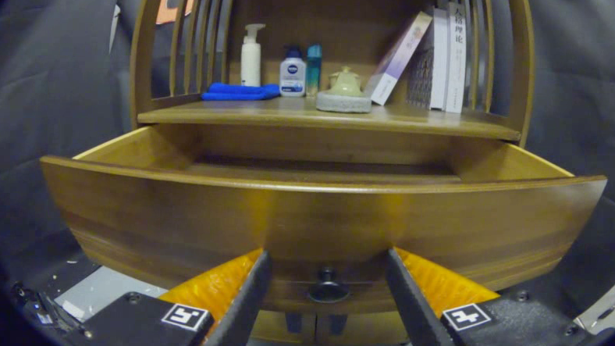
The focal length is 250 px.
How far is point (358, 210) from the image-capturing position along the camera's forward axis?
129 millimetres

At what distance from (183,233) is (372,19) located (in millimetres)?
634

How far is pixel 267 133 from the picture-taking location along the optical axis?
1.431ft

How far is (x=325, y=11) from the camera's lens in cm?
49.3

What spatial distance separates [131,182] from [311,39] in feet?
1.847

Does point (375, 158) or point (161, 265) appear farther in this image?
point (375, 158)

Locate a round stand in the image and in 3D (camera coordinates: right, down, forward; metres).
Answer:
[343, 105], at (0.044, -0.096, 0.299)

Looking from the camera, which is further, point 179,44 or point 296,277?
point 179,44

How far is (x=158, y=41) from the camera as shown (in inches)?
31.03

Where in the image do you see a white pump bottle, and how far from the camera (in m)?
[250, 55], 0.490 m

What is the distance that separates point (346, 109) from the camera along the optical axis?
0.991ft

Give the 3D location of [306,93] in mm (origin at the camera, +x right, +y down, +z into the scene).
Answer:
(-5, -215, 568)

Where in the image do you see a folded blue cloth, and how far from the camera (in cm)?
(240, 92), 46.2 cm

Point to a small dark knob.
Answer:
(328, 288)

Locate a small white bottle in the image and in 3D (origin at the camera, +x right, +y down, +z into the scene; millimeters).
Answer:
[292,73], at (-39, -260, 539)

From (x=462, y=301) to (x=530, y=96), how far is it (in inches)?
13.09

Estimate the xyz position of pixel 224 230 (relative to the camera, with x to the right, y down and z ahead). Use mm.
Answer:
(-50, 40, 142)

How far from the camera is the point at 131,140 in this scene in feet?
0.832

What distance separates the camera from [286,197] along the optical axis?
128 millimetres

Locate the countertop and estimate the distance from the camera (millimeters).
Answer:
(463, 124), 285 millimeters

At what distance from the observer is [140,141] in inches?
10.72

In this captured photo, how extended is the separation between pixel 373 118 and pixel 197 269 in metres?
0.251

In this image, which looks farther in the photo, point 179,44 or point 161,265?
point 179,44
